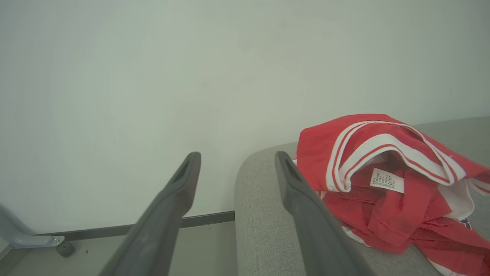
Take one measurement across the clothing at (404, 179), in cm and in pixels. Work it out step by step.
Physical span ≈ 13.5 cm
Opposite edges: (378, 248), (422, 133)
Apparent span = √((422 - 378)² + (248 - 133)²) = 123 px
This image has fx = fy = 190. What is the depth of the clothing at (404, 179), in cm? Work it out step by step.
Depth = focal length × physical span / apparent span = 190 × 13.5 / 123 = 20.9 cm
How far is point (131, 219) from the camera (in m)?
0.68
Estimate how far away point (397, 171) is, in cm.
20.8
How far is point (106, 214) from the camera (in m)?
0.66
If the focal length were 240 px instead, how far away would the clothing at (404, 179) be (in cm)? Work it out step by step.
Depth = focal length × physical span / apparent span = 240 × 13.5 / 123 = 26.3 cm
